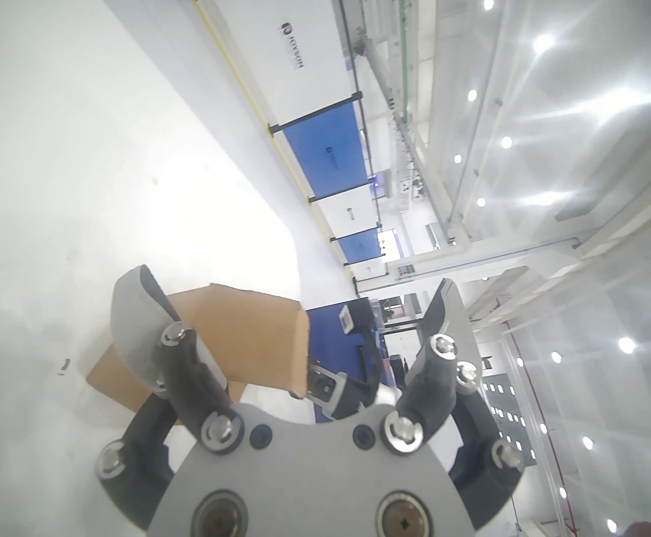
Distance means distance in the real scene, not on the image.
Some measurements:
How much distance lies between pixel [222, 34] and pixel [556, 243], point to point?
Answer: Approx. 659.4 centimetres
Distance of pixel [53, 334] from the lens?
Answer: Approx. 15.3 centimetres
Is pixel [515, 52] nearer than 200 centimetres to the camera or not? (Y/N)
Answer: N
